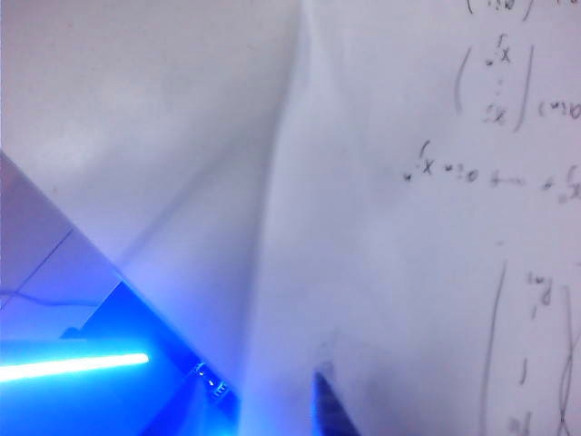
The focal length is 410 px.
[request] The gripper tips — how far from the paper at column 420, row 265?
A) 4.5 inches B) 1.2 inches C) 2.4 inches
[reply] C) 2.4 inches
